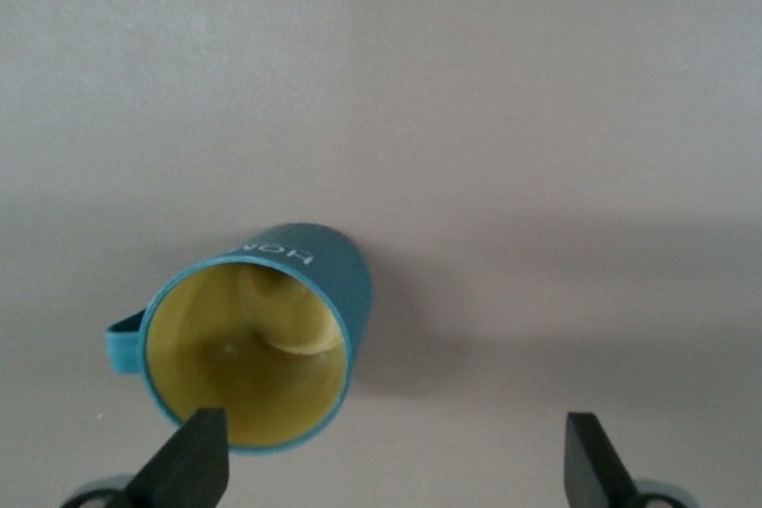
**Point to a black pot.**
I don't see a black pot.

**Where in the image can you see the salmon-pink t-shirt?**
No salmon-pink t-shirt in view, so I can't say.

**How much space is there between your fingertips and the cup at pixel 253,338? Use a full sentence.**
The gap between the jaw tips and the cup at pixel 253,338 is about 17.7 cm.

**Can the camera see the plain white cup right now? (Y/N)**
N

